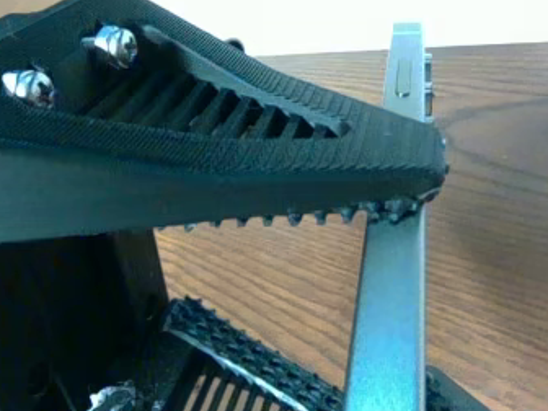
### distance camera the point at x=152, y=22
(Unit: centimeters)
Approx. 9.5 cm

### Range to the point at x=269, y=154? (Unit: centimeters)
Approx. 7.4 cm

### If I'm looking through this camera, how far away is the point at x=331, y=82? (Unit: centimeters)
Approx. 56.9 cm

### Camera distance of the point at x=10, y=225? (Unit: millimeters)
Approx. 68 mm

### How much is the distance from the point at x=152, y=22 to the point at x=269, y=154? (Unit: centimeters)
Approx. 4.0 cm

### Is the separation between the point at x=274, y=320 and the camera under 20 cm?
No

